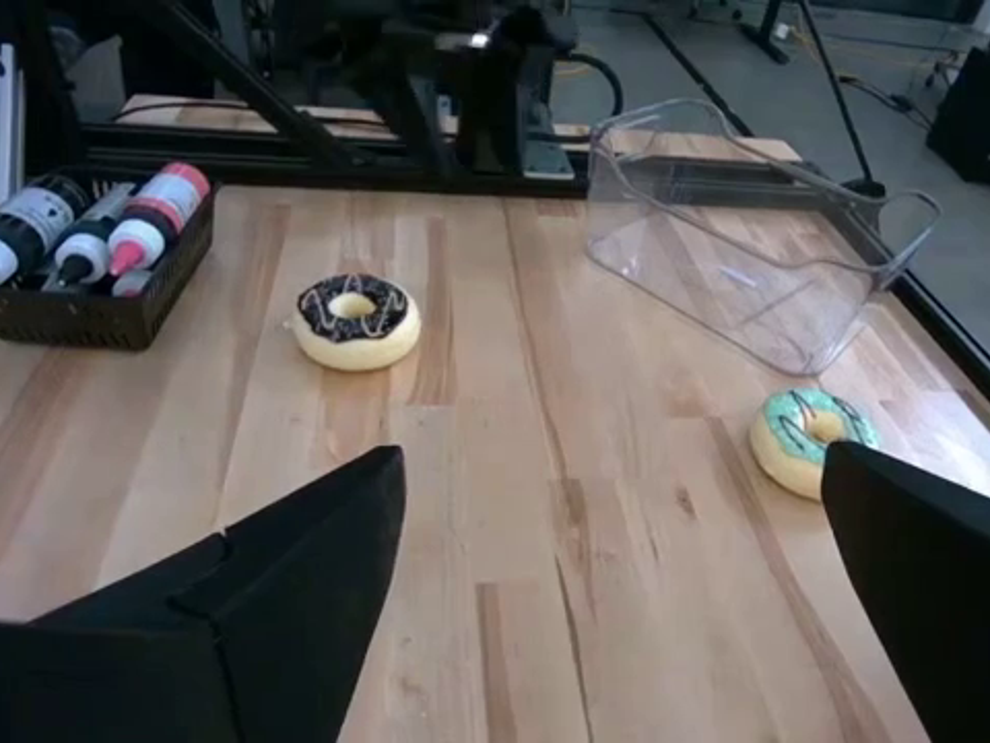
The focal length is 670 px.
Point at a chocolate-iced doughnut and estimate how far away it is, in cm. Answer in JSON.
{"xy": [357, 316], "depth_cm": 44.7}
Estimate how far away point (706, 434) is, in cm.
44.9
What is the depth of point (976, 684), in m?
0.074
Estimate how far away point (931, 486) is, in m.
0.087
